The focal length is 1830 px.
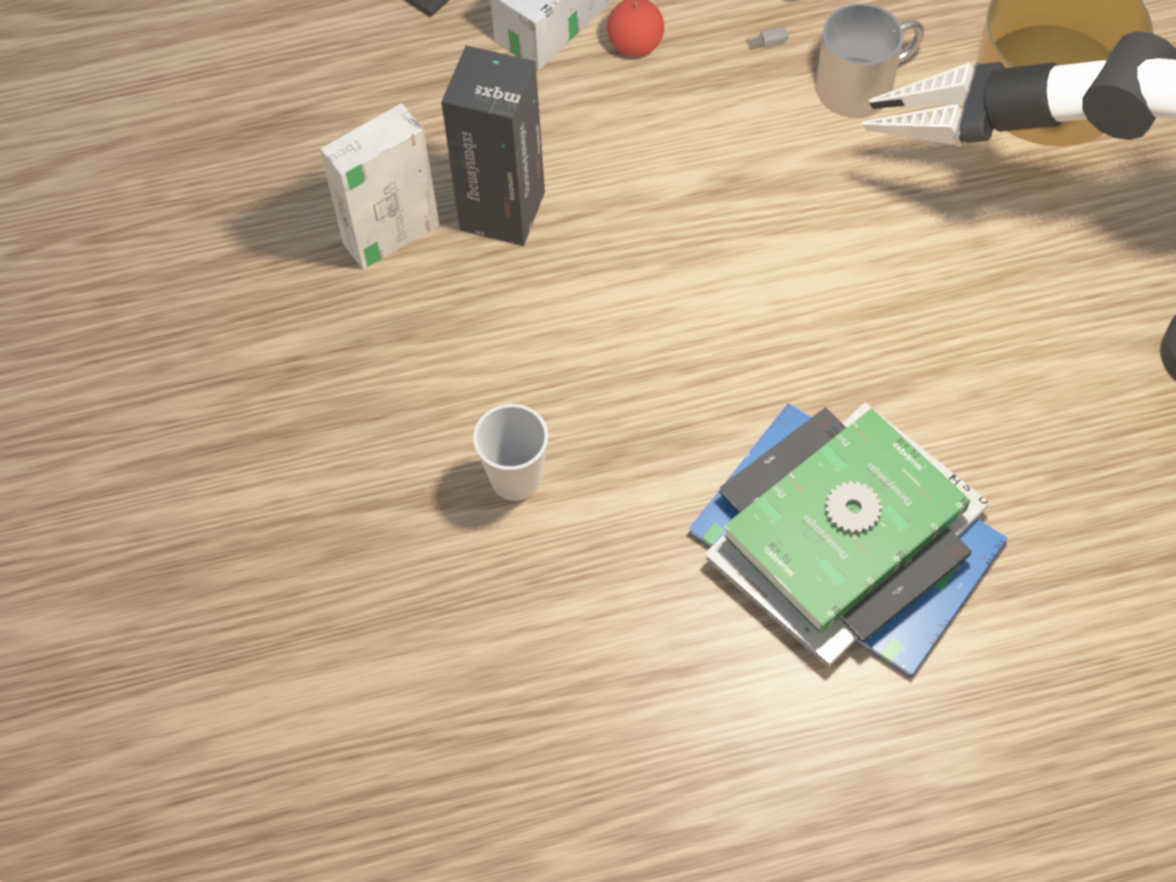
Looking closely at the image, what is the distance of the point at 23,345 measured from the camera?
72.60 inches

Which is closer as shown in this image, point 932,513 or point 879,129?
point 932,513

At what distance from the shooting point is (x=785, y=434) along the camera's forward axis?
1.76 metres

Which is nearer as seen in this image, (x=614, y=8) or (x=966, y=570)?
(x=966, y=570)

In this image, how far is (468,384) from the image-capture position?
71.30 inches

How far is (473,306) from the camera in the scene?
6.084 feet

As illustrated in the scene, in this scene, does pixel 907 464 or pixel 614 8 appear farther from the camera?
pixel 614 8

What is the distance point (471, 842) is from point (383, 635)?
0.21m

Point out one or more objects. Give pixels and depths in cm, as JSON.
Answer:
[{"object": "box", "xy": [495, 144], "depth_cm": 174.5}, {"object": "gear", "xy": [847, 517], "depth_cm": 166.5}]

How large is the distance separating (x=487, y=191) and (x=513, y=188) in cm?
3.2

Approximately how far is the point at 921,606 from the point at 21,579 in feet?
2.76

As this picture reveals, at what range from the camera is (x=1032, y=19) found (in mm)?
1995

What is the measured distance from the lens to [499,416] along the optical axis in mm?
1708

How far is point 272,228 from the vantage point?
1905mm

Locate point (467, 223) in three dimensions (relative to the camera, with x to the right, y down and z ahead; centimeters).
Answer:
(-12.3, -22.3, 188.1)

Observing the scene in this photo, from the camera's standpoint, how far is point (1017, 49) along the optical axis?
199.0 cm

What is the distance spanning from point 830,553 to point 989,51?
591 mm

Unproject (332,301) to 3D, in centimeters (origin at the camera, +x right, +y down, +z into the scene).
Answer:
(-26.0, -14.2, 186.1)
